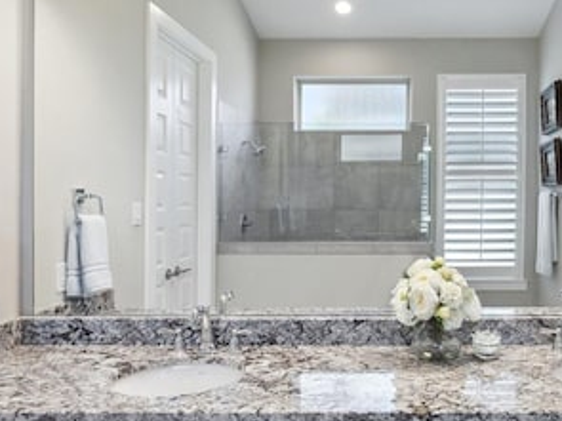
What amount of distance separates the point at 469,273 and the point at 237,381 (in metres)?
0.87

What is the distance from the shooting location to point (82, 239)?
2.23 m

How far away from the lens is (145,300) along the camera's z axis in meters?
2.24

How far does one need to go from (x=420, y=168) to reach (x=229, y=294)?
0.79 meters

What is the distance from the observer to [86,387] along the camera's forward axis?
1743 millimetres

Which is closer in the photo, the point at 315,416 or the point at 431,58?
the point at 315,416

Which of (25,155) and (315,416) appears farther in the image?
(25,155)

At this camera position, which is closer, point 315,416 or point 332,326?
point 315,416

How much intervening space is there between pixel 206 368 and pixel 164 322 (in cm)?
26

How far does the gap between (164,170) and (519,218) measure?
1.26 metres

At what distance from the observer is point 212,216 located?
222 centimetres

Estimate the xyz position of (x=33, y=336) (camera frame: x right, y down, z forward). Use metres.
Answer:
(-0.81, 0.42, 2.23)

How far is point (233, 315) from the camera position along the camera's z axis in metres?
2.17

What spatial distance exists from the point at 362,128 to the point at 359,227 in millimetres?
345

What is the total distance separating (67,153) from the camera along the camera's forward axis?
2.24 m

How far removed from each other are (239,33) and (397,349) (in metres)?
1.22

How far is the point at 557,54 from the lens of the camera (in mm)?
1994

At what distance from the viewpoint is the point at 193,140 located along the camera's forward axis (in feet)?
7.39

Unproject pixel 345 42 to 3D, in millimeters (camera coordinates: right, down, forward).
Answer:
(233, -588, 2130)

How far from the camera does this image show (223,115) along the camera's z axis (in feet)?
7.26

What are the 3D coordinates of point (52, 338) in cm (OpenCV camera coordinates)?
(-75, 43, 222)
